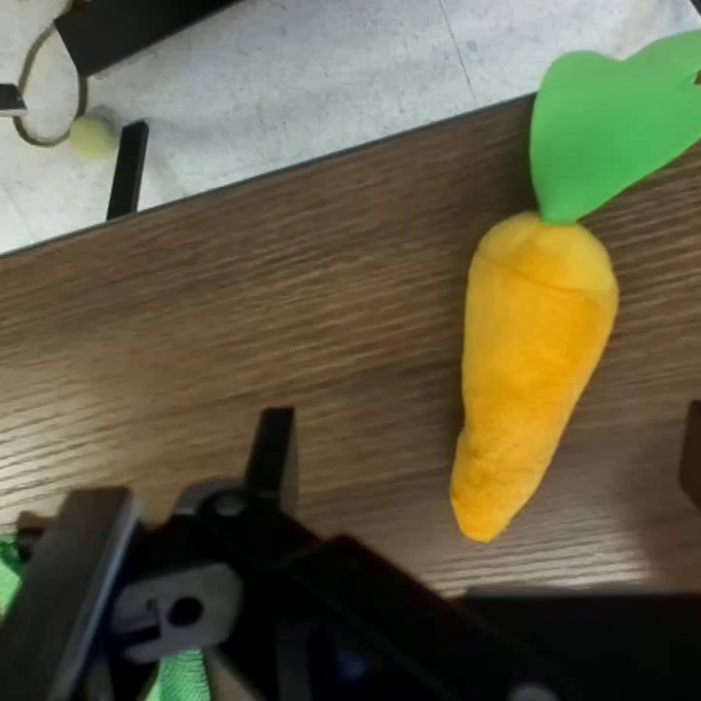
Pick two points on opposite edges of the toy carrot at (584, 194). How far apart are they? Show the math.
Physical size ≈ 12.9 cm
Endpoints: (457, 450), (662, 39)
Apparent size = √((662 − 457)² + (450 − 39)²) = 459 px
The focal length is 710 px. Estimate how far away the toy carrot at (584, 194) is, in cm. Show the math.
Depth = focal length × physical size / apparent size = 710 × 12.9 / 459 = 20.0 cm
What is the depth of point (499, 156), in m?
0.205
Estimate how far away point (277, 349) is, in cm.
23.2
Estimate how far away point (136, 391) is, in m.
0.243
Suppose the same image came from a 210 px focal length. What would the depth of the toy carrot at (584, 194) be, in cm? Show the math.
Depth = focal length × physical size / apparent size = 210 × 12.9 / 459 = 5.9 cm
